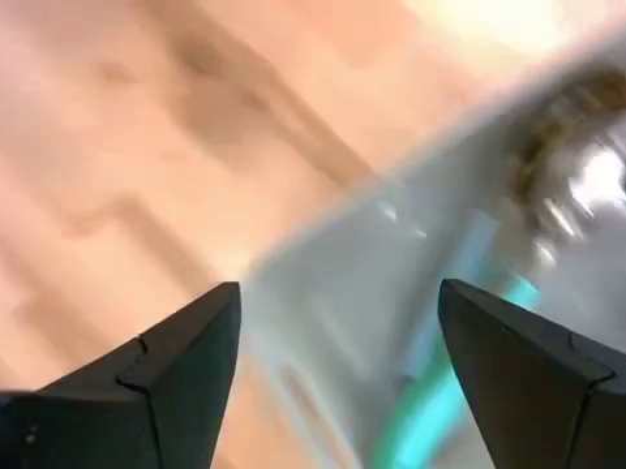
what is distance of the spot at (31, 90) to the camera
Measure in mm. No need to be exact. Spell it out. Two hundred forty-one millimetres.
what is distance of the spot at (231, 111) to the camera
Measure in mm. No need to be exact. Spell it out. Two hundred thirty-two millimetres.
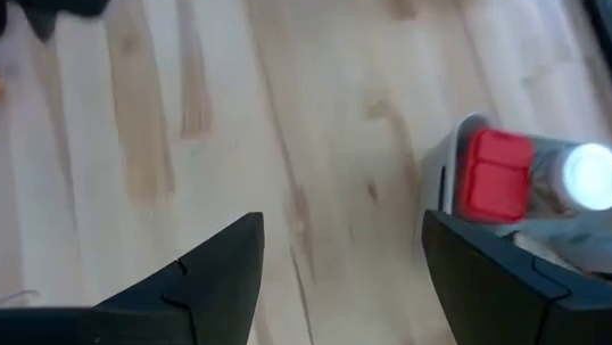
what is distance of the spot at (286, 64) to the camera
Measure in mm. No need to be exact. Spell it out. Three hundred fifty-nine millimetres.
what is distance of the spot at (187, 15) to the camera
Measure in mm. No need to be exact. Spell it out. Three hundred sixty-three millimetres.
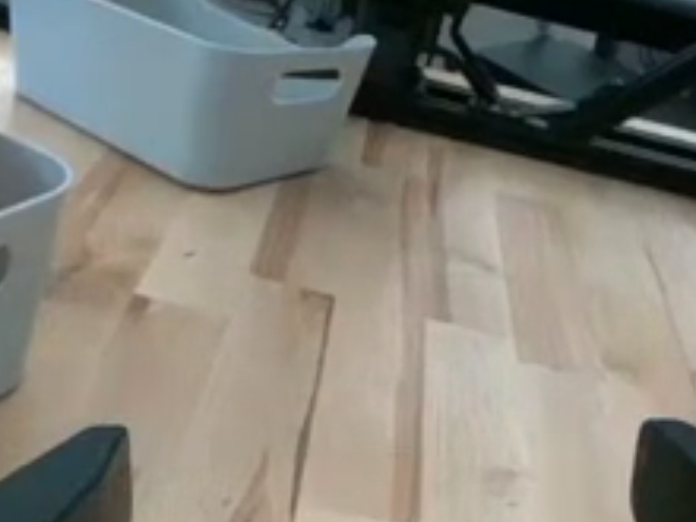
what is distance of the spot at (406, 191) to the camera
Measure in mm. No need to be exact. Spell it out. Six hundred thirty-four millimetres.
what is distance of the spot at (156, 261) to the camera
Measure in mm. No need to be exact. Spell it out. Four hundred eighty millimetres.
